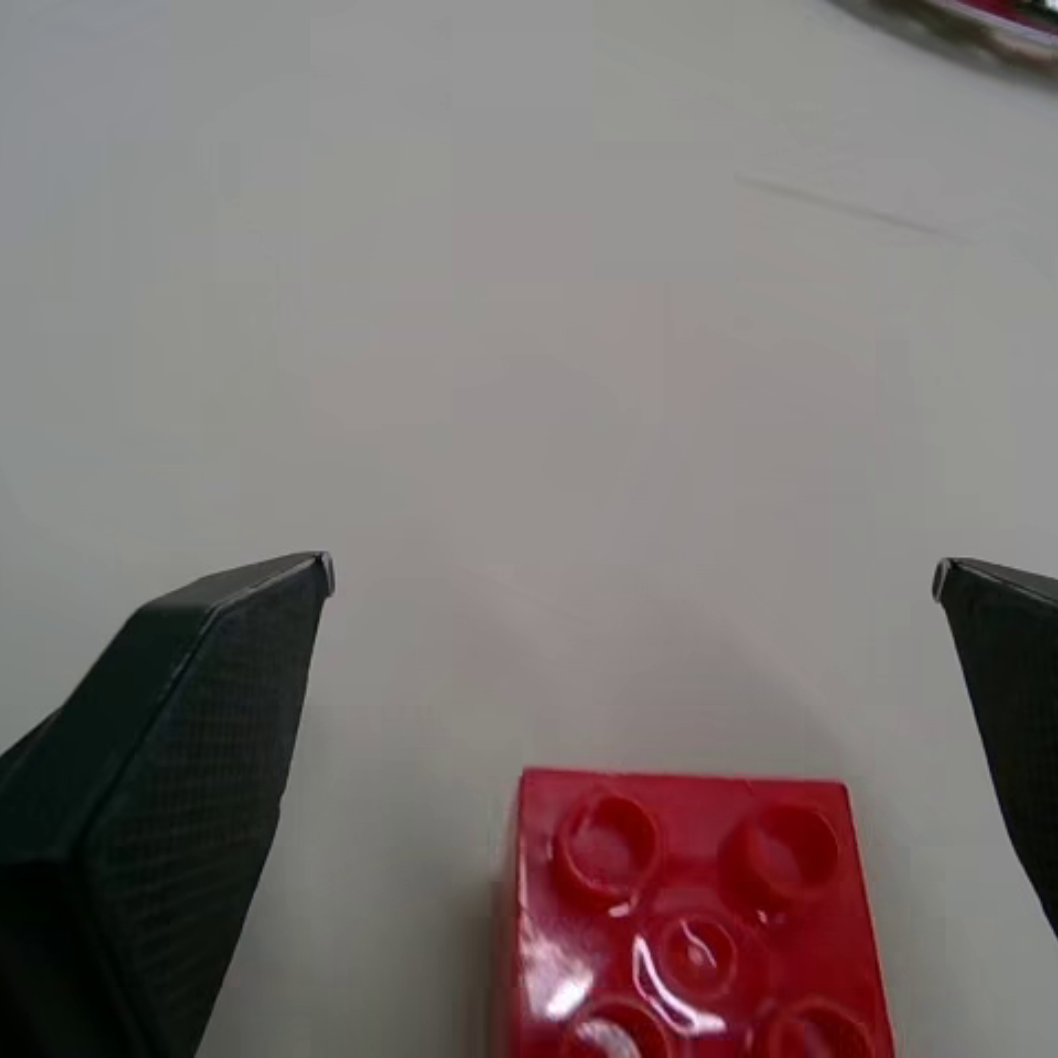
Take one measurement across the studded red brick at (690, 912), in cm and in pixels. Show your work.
Physical size ≈ 3.7 cm
Opposite edges: (514, 912), (869, 912)
Size in the image = 869 - 514 = 355 px
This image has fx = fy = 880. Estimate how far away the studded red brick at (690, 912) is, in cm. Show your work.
Distance = focal length · physical size / size in the image = 880 · 3.7 / 355 = 9.2 cm
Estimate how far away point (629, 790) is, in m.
0.09
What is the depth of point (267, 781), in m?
0.08
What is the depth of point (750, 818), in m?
0.09
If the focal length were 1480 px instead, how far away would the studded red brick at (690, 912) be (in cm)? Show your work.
Distance = focal length · physical size / size in the image = 1480 · 3.7 / 355 = 15.4 cm
